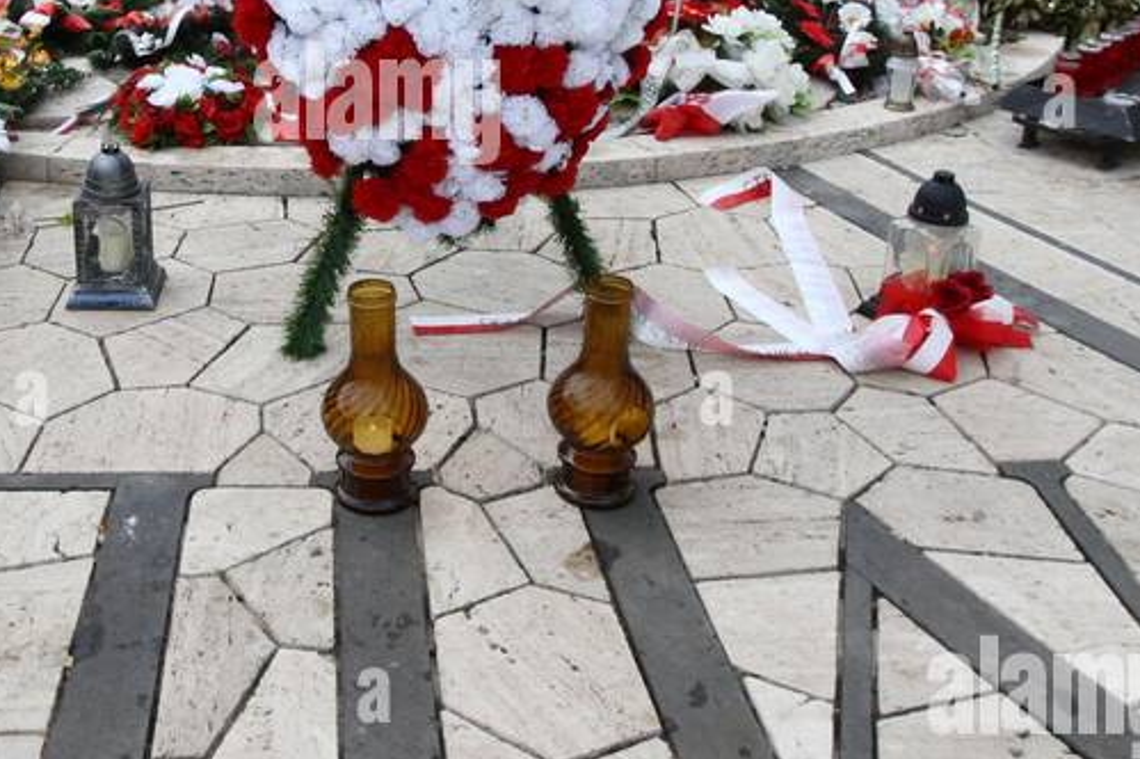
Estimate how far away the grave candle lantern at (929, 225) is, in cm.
425.0
